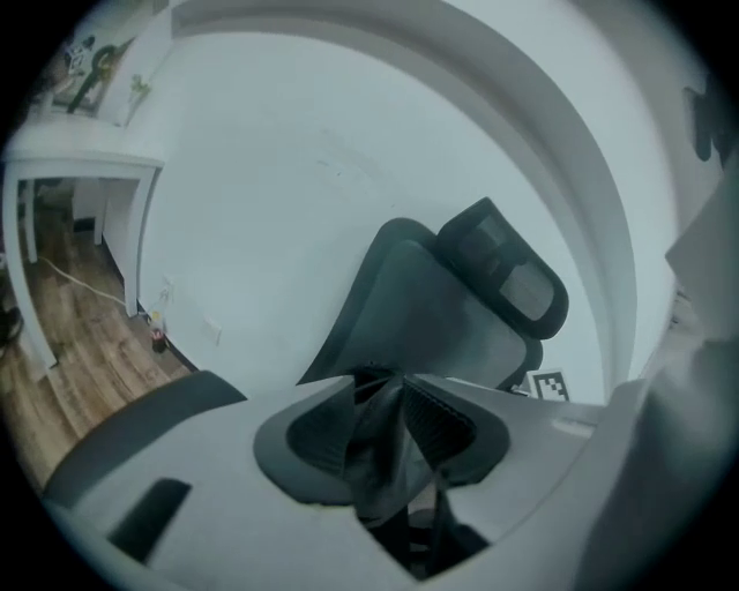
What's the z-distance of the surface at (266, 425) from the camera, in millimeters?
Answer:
48 millimeters
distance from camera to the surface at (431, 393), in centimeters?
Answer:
7.4 centimeters
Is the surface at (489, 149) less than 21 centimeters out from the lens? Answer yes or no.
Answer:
No
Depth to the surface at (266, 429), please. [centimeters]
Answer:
4.5 centimeters
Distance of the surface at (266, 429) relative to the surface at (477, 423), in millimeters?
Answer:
72 millimeters
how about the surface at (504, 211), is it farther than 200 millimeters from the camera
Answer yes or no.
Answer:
Yes
